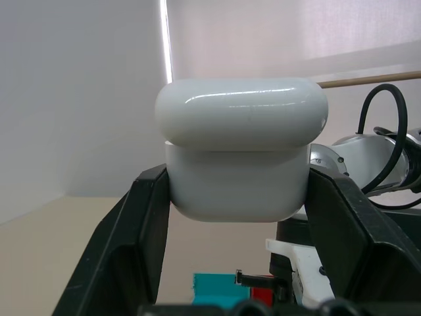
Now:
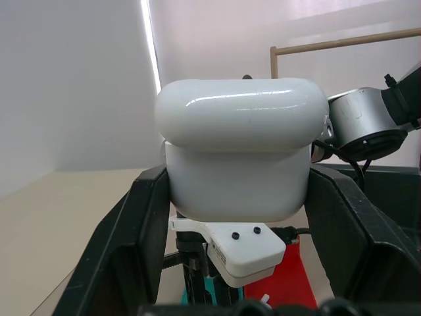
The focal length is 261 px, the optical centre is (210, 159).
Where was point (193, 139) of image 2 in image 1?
moved
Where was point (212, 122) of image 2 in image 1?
moved
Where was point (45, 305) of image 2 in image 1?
out of view
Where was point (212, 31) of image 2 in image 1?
[229, 68]
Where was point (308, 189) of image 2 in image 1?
on the gripper
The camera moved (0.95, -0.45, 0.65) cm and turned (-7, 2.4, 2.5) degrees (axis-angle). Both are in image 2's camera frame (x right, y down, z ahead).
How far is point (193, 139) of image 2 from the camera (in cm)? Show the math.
Match in image 1: it moved, so can't triangulate
Depth: about 7.6 cm
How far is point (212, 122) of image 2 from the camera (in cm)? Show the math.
Match in image 1: it moved, so can't triangulate
Depth: about 7.3 cm
